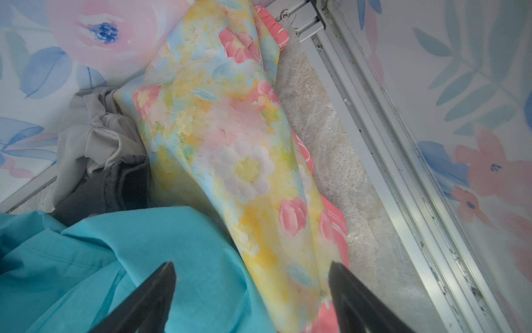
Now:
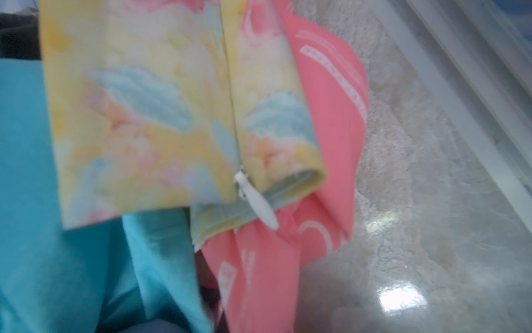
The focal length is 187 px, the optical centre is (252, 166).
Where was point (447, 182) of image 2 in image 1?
[395, 272]
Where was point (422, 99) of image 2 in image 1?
[385, 220]
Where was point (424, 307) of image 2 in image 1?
out of view
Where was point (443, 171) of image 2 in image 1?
[394, 266]
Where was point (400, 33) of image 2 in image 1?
[375, 176]
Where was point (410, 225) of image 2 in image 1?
hidden
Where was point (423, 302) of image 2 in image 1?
out of view
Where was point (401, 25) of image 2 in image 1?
[376, 169]
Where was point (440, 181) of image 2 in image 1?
[392, 271]
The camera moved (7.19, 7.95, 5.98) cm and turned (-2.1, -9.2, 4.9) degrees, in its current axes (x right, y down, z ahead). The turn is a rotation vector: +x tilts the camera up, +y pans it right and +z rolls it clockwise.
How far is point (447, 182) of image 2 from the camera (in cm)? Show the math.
Match in image 1: (395, 272)
Lens distortion: small, but non-square pixels can throw off triangulation
Depth by eye ≈ 12.5 cm
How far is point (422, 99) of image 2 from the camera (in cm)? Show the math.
Match in image 1: (385, 220)
Lens distortion: small
Without the rotation = (385, 220) rotated by (2.1, 9.2, -4.9) degrees = (440, 205)
Parallax in y = 205 - 99 = 106 px
Pixels from centre = 205 - 166 = 39 px
Depth = (focal length · move down - pixels from centre · move ahead) / parallax = (187 · 7.95 - 39 · 5.98) / 106 = (1486.65 - 233.22) / 106 = 1253.43 / 106 = 11.8 cm
